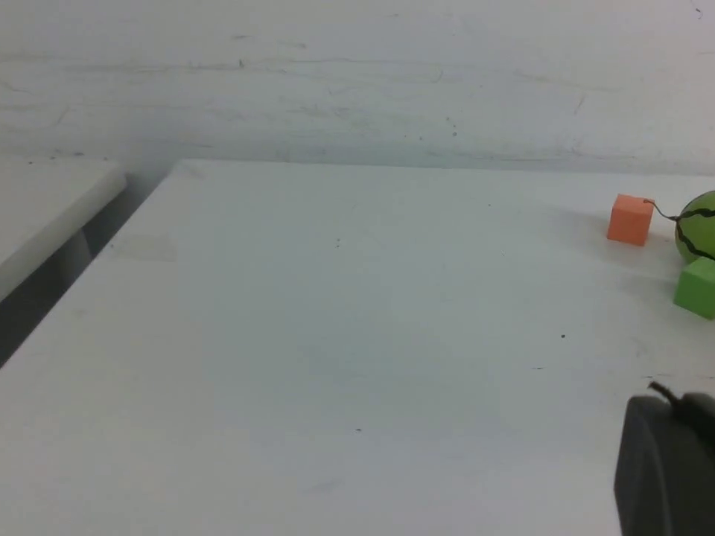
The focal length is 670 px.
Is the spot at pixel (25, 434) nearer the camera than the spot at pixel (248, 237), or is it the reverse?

spot at pixel (25, 434)

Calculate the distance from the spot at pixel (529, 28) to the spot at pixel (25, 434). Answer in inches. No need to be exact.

24

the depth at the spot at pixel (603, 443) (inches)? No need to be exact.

17

